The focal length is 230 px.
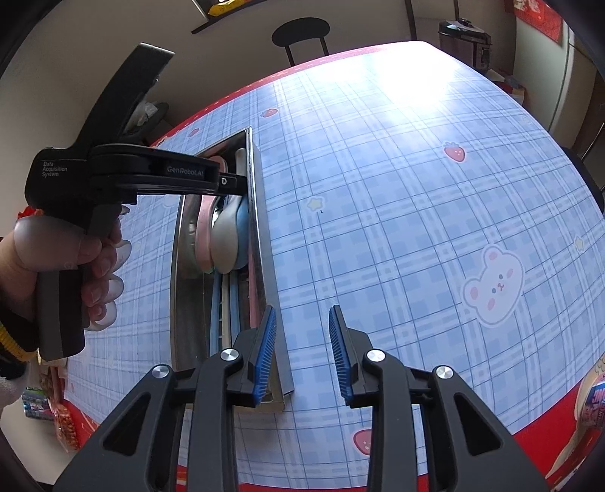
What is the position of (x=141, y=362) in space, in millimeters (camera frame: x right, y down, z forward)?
(-198, 138, 213)

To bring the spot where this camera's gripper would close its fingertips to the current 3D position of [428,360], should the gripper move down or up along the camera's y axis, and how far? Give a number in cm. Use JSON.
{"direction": "down", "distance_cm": 4.1}

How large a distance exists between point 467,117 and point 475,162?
0.281 feet

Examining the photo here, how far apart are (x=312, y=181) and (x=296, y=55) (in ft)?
3.409

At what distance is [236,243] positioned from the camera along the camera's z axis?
20.2cm

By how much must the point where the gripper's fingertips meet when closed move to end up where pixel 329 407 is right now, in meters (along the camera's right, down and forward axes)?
(0.019, 0.078, 0.014)

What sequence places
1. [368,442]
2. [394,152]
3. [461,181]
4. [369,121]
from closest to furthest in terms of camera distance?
1. [368,442]
2. [461,181]
3. [394,152]
4. [369,121]

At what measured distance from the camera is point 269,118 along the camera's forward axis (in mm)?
311

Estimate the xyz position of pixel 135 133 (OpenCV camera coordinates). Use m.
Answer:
(-0.741, -0.526, 0.742)

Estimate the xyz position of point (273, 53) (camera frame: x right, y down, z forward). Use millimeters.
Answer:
(-132, -955, 811)

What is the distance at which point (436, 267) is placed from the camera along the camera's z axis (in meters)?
0.157

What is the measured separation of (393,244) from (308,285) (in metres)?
0.077

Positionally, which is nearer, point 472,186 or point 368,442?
point 368,442

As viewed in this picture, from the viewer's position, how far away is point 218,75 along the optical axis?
0.852 meters

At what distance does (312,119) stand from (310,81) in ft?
0.433

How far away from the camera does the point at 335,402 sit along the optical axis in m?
0.143

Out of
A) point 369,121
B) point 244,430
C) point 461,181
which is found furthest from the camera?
point 369,121

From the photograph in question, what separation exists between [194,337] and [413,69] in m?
0.488

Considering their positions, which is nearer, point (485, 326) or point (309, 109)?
point (485, 326)

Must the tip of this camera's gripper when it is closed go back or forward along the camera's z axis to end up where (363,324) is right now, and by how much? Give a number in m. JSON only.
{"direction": "forward", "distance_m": 0.032}

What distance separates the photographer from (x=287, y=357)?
0.164 m

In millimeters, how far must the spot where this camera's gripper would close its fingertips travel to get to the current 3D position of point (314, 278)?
62

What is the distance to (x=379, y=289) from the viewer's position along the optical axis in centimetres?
16.7

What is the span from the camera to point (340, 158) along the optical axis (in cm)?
23.0

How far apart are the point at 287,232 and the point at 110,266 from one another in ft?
0.502

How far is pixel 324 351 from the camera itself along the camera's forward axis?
0.532ft
